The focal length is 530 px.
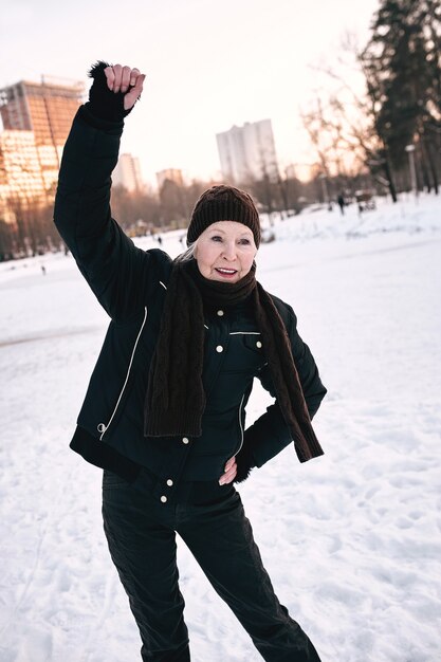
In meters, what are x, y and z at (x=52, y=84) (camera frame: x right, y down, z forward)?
(-11.60, -17.04, 36.31)

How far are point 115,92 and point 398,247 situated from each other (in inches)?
776

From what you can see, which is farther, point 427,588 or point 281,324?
point 427,588

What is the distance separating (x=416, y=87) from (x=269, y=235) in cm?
1409

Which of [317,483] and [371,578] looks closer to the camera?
[371,578]

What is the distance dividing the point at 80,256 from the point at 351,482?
3.22 metres

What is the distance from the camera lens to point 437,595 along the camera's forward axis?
9.24 feet

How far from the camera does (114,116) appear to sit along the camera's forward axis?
63.8 inches

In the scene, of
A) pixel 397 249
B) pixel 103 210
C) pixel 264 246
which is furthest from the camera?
pixel 264 246

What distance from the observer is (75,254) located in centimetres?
175

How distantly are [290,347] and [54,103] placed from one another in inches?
1105

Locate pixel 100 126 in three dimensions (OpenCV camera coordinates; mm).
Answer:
(-367, -629, 1617)

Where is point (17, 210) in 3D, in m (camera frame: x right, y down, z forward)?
(-26.79, -15.84, 69.44)

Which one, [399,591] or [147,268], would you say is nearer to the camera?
[147,268]

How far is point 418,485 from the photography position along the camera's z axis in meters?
3.95

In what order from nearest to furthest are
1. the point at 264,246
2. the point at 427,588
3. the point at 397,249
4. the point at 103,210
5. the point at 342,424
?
1. the point at 103,210
2. the point at 427,588
3. the point at 342,424
4. the point at 397,249
5. the point at 264,246

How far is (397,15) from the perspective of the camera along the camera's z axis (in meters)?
32.9

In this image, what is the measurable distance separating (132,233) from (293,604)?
79786 mm

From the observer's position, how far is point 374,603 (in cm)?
285

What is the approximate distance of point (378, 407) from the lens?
5543 mm

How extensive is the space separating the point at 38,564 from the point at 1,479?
1686 millimetres

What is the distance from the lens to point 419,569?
10.0ft

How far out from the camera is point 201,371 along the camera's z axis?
72.2 inches
